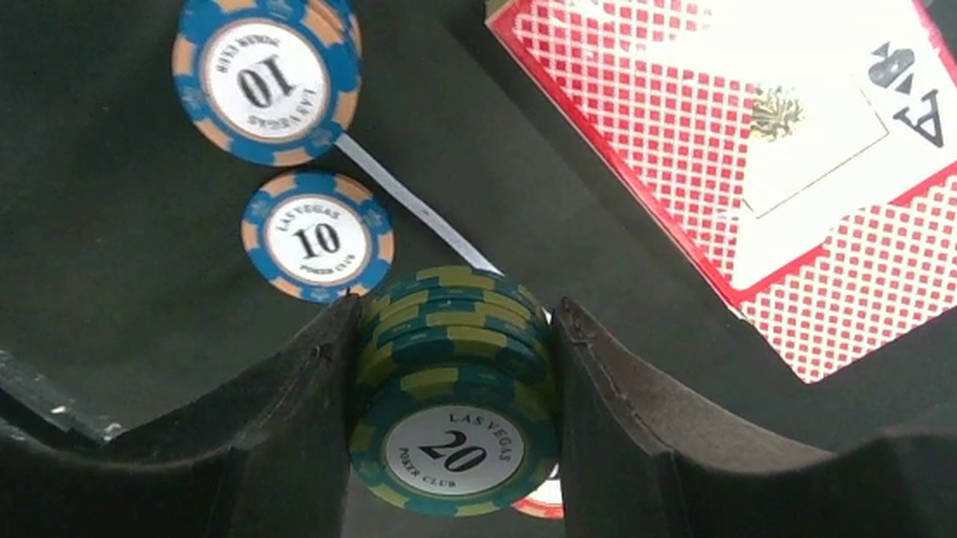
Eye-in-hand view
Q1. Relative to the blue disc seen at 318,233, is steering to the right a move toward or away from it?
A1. away from

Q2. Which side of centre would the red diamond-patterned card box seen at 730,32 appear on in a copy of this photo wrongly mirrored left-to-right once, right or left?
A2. left

